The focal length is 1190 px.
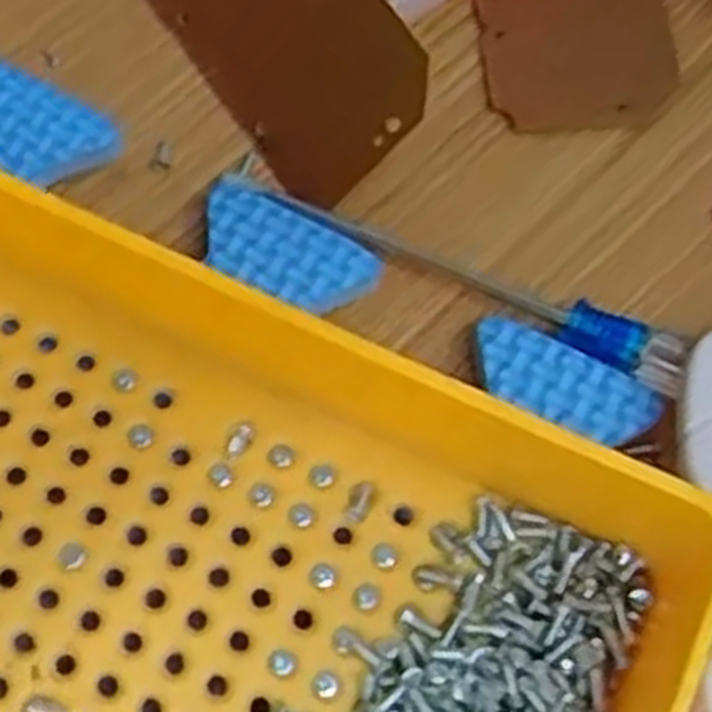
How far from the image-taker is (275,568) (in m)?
0.180

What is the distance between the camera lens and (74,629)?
0.572 ft

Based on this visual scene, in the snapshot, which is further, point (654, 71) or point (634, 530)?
point (654, 71)

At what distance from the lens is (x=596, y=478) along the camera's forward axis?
0.540ft

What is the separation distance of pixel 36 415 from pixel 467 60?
114mm

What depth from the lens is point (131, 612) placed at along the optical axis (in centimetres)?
17.6

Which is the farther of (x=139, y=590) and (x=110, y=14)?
(x=110, y=14)

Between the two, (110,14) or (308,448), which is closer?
(308,448)

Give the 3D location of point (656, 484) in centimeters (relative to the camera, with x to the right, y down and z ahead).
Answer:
(4.0, 1.7, 15.9)

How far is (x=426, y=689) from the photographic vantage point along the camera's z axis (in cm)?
17.0

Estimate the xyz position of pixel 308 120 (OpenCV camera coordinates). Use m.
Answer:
(-0.009, -0.045, 0.223)

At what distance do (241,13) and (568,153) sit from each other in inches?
2.74

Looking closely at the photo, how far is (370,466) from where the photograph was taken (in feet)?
0.609

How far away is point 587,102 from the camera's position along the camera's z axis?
234 millimetres

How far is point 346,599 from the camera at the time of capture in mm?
180

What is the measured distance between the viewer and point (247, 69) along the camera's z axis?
0.230 m

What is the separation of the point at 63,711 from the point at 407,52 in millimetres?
122

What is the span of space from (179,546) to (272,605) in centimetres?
1.7

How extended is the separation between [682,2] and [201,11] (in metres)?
0.099

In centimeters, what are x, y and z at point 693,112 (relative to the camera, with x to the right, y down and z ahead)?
(6.7, -4.9, 23.7)

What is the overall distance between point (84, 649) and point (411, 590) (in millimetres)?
49
